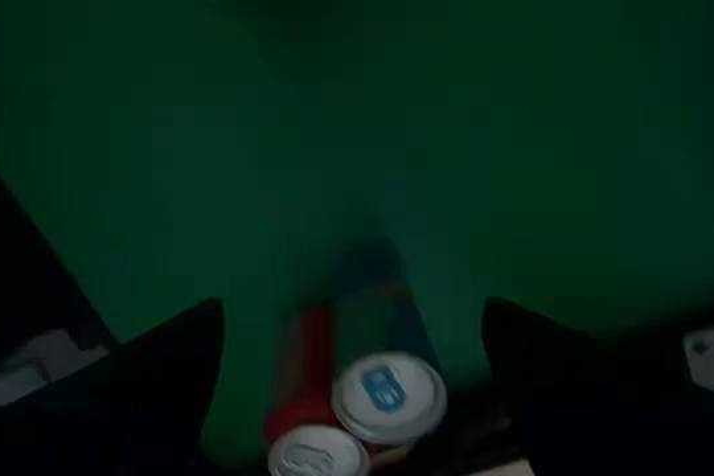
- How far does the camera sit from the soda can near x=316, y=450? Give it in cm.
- 22.5 centimeters
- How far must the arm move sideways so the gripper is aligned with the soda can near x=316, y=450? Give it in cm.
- left 0.3 centimeters
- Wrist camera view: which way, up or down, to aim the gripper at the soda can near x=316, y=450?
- down
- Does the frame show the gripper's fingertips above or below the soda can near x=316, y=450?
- above
